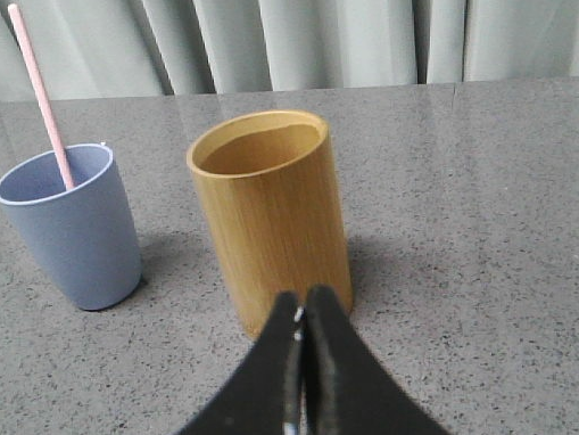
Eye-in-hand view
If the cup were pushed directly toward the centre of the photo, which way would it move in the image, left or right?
right
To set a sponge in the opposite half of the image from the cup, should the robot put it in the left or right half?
right
